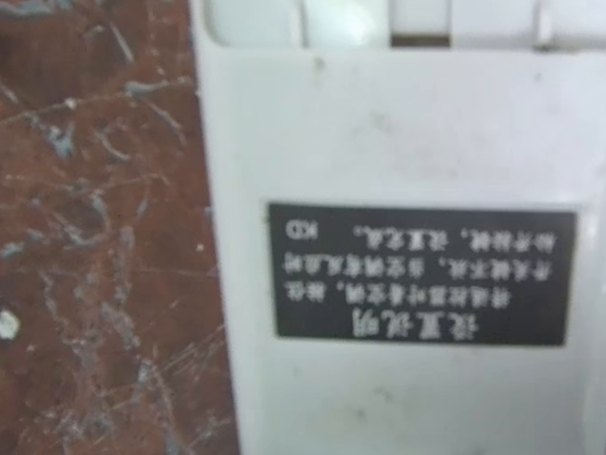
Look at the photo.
Input: Can you tell how far the point at (44, 268) is from the camera?
A: 7.1 centimeters B: 10.9 centimeters C: 4.7 centimeters
Output: B: 10.9 centimeters
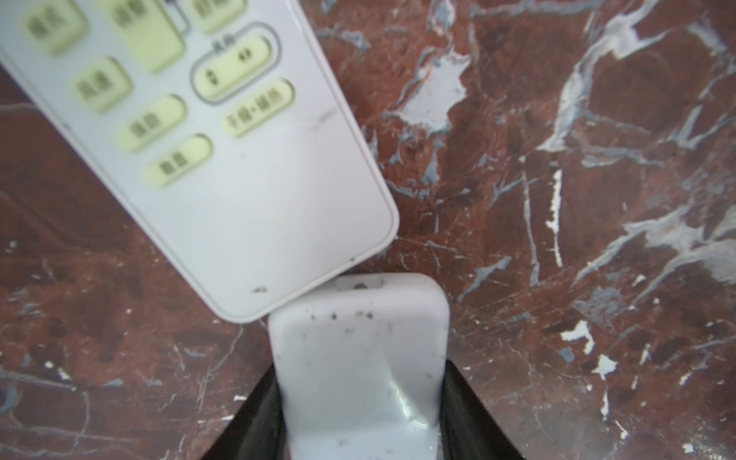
Input: Can you tell how far the point at (588, 272) is from the camera?
A: 9.2 centimeters B: 6.4 centimeters C: 4.4 centimeters
Output: A: 9.2 centimeters
